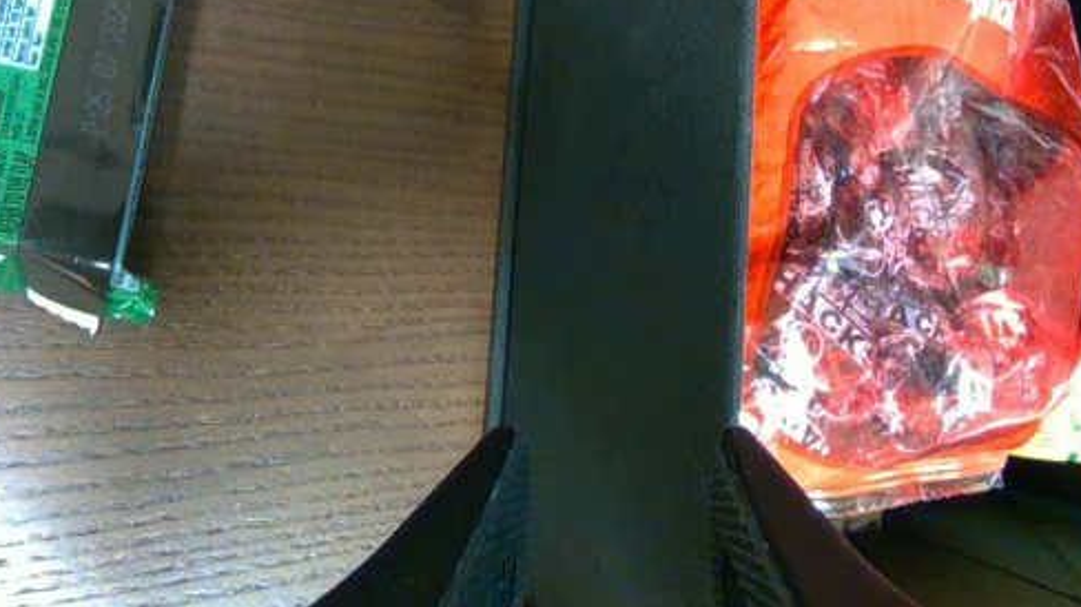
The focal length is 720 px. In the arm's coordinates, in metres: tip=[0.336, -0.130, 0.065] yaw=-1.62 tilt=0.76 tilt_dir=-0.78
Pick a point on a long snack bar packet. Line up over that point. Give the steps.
Long snack bar packet: at (21, 173)
Where the gripper would land: (424, 384)
Gap right in the picture ~ -0.071 m
Gap up in the picture ~ 0.040 m
Picture right, in the arm's axes = (cos(yaw), sin(yaw)) = (cos(-1.62), sin(-1.62)) = (-0.049, -0.999)
Picture up, in the arm's axes = (-sin(yaw), cos(yaw)) = (0.999, -0.049)
Move = gap right * picture right + gap up * picture up = -0.071 * (-0.049, -0.999) + 0.040 * (0.999, -0.049) = (0.043, 0.069) m
New position = tip + move = (0.336, -0.130) + (0.043, 0.069) = (0.379, -0.061) m
Distance to move = sqrt(0.043**2 + 0.069**2) = 0.081 m
Lined up already (within 0.02 m)? 0.081 >= 0.02, so no
